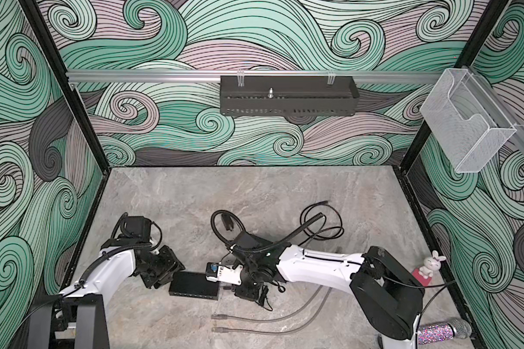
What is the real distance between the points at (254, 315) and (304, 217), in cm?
36.9
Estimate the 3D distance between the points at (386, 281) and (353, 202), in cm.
62.6
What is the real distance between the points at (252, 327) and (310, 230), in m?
0.372
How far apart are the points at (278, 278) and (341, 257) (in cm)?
15.7
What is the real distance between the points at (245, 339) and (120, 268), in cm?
42.5
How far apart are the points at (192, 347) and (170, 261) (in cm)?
23.4
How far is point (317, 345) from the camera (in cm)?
82.3
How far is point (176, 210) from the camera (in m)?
1.114
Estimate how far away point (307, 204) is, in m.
1.133
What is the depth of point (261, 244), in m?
0.741
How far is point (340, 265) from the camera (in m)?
0.547
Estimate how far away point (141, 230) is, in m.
0.745
